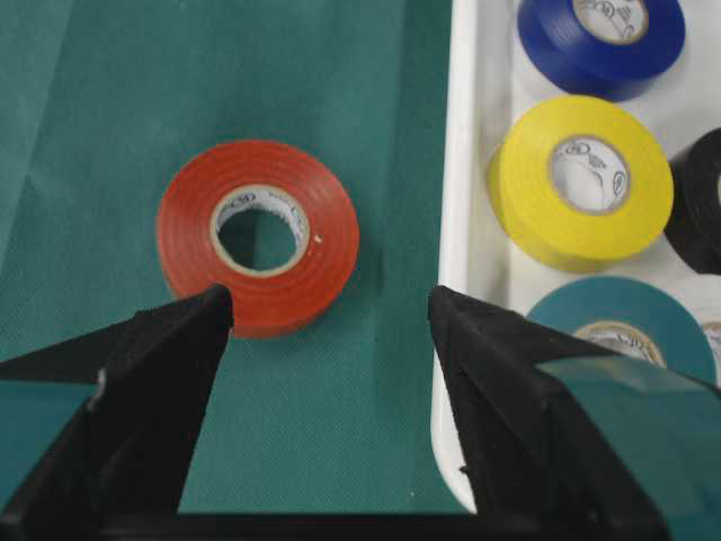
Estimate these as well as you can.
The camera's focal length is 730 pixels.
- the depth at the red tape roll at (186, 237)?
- 26.4 centimeters.
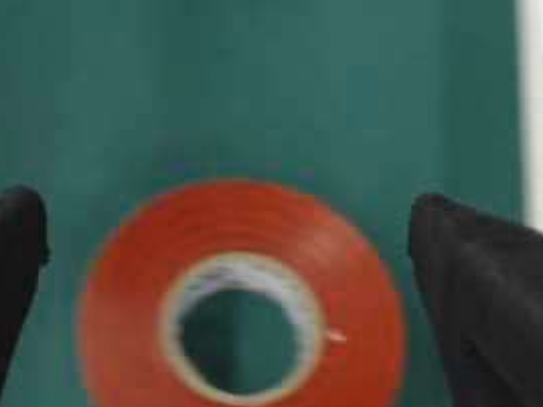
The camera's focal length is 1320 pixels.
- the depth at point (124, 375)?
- 29.4 centimeters.
